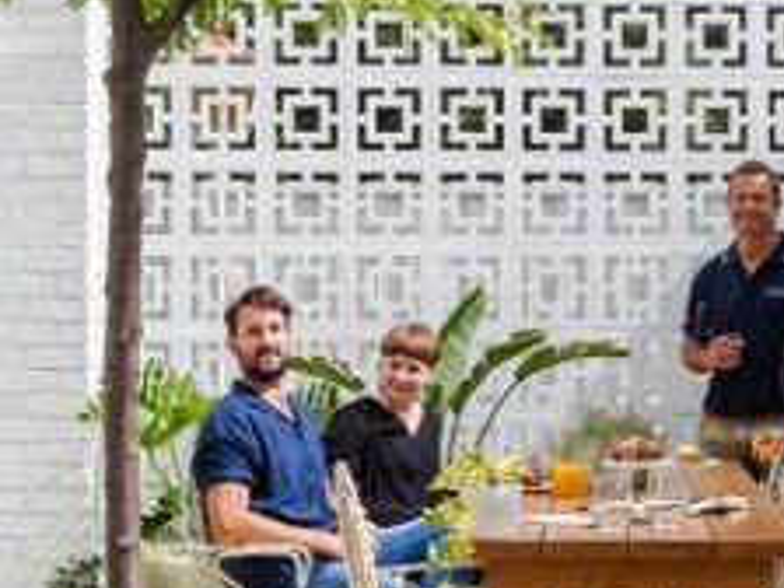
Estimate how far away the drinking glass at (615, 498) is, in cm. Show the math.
Endpoints: (620, 462), (608, 532)
Actual size ~ 18.6 cm
Size in pixels = sqrt((620 - 608)**2 + (532 - 462)**2) = 71 px
Focal length ~ 2290 px
Distance from the camera = focal length * actual size / size in pixels = 2290 * 18.6 / 71 = 599.9 cm
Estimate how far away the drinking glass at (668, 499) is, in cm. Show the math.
Endpoints: (673, 460), (664, 530)
Actual size ~ 18.6 cm
Size in pixels = sqrt((673 - 664)**2 + (530 - 460)**2) = 71 px
Distance from the camera = focal length * actual size / size in pixels = 2290 * 18.6 / 71 = 599.9 cm
